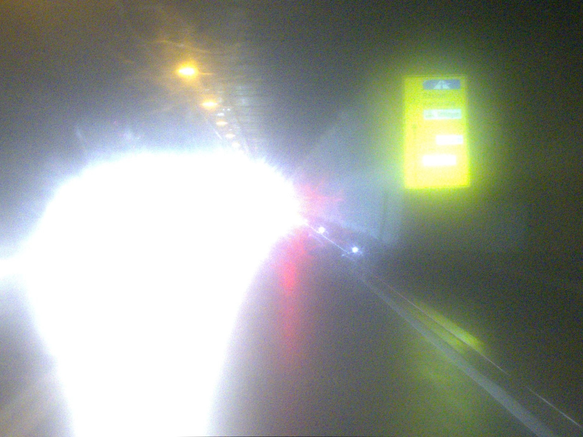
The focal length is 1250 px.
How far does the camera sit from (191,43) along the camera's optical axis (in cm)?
2733

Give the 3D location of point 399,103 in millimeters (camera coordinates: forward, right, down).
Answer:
(33187, 2875, -3032)

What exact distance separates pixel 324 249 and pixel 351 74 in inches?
184

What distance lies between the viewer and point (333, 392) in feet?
109

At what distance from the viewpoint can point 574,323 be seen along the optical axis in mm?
32568

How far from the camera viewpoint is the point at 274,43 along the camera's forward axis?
109ft

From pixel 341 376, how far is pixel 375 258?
3.25 metres

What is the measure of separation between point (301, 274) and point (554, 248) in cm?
667

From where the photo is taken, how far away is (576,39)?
106ft

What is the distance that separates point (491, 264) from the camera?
33.1 m

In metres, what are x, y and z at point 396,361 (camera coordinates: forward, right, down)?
(33.08, 2.78, 3.77)

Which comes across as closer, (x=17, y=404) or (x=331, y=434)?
(x=17, y=404)

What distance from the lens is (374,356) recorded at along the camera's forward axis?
3328 centimetres

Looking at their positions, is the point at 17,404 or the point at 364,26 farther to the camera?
the point at 364,26

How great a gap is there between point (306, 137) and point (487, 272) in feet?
19.6

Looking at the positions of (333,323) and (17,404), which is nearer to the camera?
(17,404)

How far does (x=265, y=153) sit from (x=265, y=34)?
10.3 feet

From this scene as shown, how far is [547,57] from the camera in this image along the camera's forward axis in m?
32.7

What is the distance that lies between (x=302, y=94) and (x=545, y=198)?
22.8 feet

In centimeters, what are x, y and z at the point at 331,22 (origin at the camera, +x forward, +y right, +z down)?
(3303, 105, -515)

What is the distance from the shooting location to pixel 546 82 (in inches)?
1291
